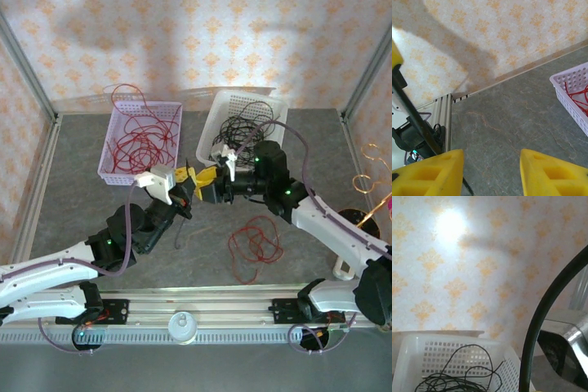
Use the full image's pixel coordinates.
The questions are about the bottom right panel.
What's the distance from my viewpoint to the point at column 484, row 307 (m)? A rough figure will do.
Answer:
I'd say 0.75m.
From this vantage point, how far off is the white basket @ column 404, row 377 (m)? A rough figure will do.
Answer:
0.54m or so.
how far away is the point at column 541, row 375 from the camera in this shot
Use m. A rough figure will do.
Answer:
Looks like 0.79m.
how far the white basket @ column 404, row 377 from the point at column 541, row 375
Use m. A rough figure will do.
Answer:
0.41m
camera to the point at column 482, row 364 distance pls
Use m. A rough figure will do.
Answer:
Close to 0.70m.
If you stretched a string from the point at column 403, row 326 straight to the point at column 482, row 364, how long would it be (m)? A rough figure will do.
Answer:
Looks like 0.21m.
